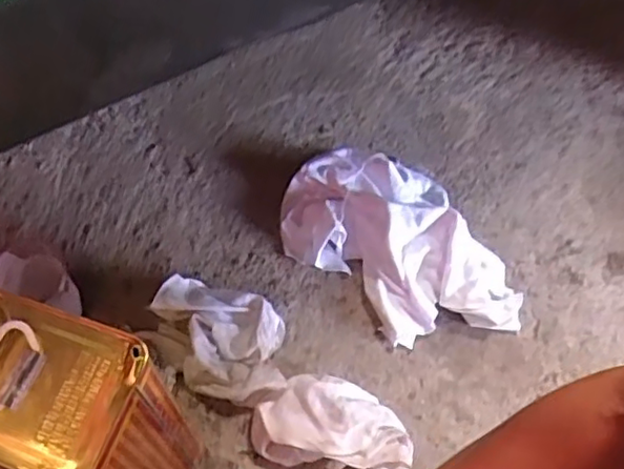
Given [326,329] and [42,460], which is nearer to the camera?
[42,460]

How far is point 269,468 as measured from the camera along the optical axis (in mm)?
622

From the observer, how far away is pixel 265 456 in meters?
0.622

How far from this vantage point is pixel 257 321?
682 millimetres

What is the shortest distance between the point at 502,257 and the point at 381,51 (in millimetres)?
357

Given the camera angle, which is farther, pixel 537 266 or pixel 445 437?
pixel 537 266

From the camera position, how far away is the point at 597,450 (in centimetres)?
41.6

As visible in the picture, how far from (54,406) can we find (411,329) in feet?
1.323

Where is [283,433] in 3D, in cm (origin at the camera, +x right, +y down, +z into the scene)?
(-2.7, 18.5, 60.7)

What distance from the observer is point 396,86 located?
0.903 meters

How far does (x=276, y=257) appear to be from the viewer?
75.0 cm

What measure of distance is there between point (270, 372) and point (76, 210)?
31.5 centimetres

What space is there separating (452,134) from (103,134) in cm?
43.8

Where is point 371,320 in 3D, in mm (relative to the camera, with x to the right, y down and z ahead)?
(62, 91, 710)

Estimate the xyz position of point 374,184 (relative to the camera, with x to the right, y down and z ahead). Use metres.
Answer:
(0.067, -0.054, 0.748)

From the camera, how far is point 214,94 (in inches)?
34.03

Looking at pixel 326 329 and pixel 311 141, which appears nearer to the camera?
pixel 326 329

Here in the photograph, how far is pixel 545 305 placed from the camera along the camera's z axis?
0.741 m

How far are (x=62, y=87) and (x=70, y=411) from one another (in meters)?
0.200

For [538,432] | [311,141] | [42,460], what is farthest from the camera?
[311,141]

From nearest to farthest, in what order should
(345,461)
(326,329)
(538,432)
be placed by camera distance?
(538,432) → (345,461) → (326,329)

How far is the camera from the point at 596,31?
37.47 inches

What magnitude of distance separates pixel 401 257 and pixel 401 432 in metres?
0.188
